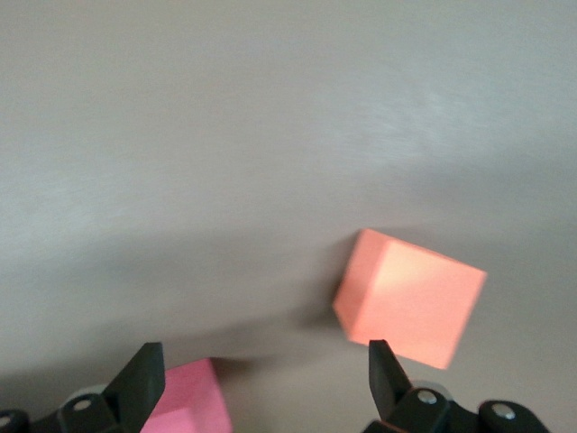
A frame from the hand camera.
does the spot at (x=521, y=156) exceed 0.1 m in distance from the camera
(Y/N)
Y
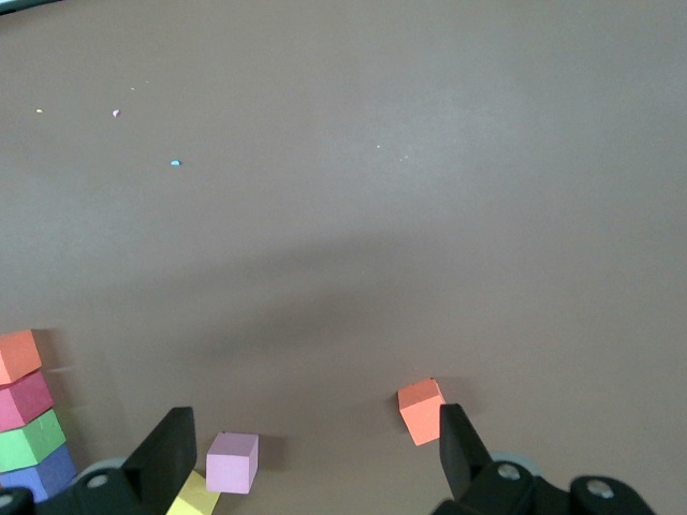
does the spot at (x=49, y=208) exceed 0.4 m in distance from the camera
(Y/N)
Y
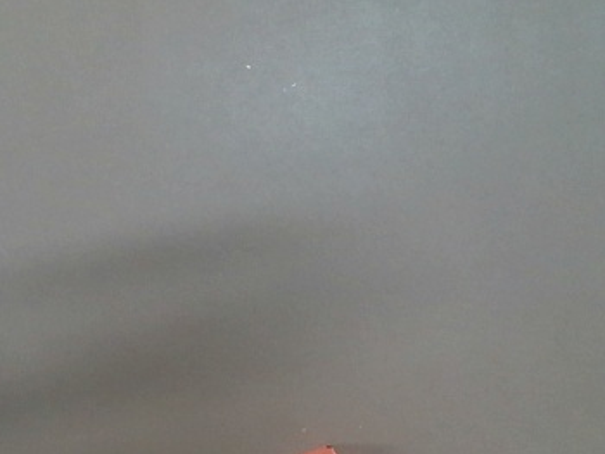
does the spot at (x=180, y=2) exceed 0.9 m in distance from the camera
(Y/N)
N
